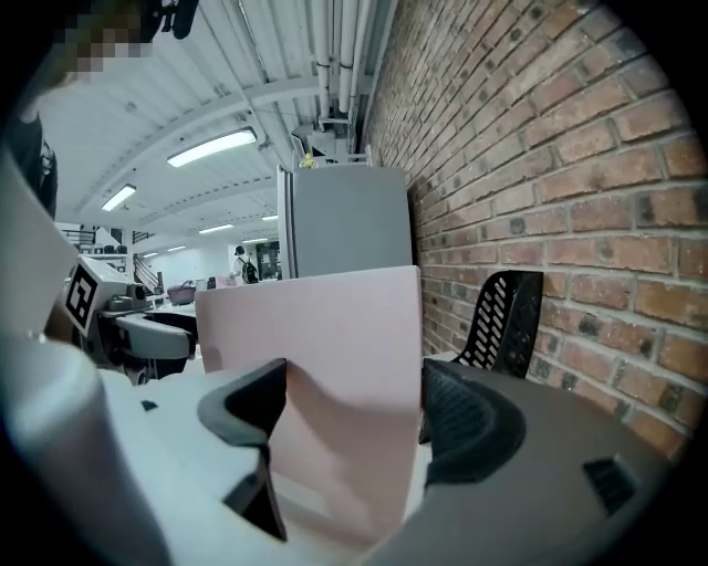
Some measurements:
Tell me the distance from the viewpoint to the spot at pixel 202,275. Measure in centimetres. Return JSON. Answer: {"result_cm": 392.4}
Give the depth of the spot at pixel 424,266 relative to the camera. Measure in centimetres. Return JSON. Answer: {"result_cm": 71.8}
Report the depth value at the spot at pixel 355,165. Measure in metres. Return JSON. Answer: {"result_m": 1.146}
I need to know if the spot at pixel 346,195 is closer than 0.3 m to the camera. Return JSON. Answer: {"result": false}
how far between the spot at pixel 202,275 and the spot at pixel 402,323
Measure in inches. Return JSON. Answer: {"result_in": 231.3}
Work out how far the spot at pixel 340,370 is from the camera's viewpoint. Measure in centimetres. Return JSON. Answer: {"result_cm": 7.8}
